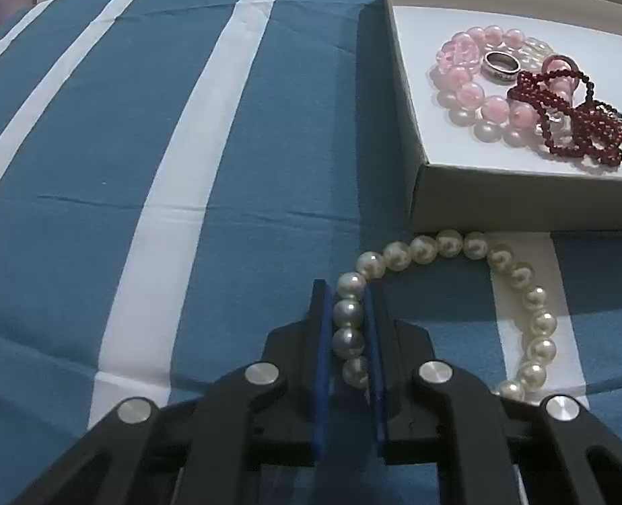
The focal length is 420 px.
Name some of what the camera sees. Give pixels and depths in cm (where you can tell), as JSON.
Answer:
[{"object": "white pearl bead strand", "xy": [518, 281]}, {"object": "grey cardboard tray", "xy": [585, 214], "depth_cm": 12.4}, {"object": "blue-and-white striped bedspread", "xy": [81, 193], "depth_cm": 16.5}]

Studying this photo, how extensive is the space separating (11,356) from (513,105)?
0.776 feet

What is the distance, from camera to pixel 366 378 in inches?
4.48

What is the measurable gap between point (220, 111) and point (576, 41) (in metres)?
0.234

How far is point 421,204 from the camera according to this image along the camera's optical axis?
12.8 cm

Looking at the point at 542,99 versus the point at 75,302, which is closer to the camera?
the point at 75,302

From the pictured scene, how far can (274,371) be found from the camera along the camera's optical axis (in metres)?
0.080

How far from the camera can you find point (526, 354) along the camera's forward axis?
11.6 cm

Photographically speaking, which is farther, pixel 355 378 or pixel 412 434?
pixel 355 378

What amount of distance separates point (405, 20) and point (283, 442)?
24.0 cm

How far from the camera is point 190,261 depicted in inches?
5.66

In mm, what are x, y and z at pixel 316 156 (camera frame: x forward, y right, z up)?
(166, 2, 39)

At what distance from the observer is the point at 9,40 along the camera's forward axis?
0.912 feet

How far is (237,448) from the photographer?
6.0cm

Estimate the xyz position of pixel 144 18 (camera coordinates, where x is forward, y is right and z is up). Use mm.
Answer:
(253, -128, 167)

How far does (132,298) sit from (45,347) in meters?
0.042

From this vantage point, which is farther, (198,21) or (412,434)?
(198,21)

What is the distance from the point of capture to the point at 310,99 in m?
0.186
